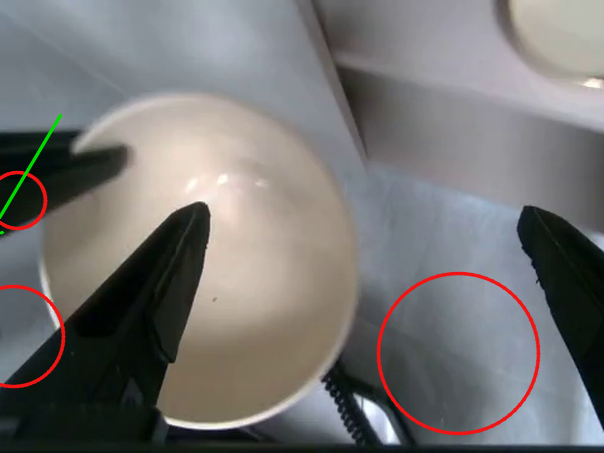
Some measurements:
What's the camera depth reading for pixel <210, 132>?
About 0.220 meters.
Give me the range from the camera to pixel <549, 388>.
Looks like 0.635 meters.
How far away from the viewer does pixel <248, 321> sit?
Roughly 0.263 meters from the viewpoint.
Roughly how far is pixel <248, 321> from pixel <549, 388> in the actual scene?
Around 0.607 meters, point to point.
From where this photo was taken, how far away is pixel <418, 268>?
Maybe 0.717 meters.
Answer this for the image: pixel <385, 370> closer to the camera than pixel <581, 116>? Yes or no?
No
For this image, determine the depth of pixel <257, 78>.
0.410 meters from the camera.
